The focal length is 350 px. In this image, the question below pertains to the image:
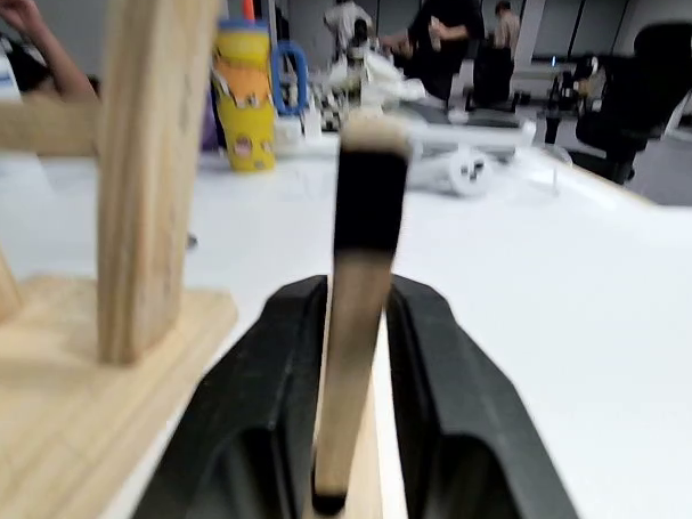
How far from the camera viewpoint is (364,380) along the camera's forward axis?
3.48 inches

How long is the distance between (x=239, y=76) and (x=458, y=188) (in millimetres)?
323

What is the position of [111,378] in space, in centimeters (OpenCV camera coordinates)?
(-10.4, 5.3, 15.1)

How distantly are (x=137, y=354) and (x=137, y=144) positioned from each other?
95 millimetres

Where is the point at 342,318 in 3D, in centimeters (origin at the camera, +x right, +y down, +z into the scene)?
(-0.1, 1.4, 8.1)

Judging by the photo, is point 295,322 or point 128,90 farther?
point 128,90

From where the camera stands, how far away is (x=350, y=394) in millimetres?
89

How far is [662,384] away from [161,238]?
258 millimetres

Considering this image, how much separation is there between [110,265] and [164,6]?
9.0cm

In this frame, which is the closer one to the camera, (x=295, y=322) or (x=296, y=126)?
(x=295, y=322)

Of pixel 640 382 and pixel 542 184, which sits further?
pixel 542 184

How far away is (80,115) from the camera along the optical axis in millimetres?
126

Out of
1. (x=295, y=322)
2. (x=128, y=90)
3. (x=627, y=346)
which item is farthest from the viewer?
(x=627, y=346)

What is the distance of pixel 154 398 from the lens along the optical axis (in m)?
0.14

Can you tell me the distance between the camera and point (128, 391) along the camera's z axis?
146 mm

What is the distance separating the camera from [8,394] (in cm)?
14.1

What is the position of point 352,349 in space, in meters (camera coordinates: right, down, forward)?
(0.002, 0.022, 0.084)

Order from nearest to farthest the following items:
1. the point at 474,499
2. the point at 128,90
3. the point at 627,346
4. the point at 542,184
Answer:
1. the point at 474,499
2. the point at 128,90
3. the point at 627,346
4. the point at 542,184

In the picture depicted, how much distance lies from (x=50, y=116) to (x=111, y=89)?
4.0 centimetres

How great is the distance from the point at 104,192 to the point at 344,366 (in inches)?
4.12

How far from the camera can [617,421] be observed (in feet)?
0.53

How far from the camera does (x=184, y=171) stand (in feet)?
0.45

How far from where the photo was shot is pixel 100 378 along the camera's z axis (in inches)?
5.95
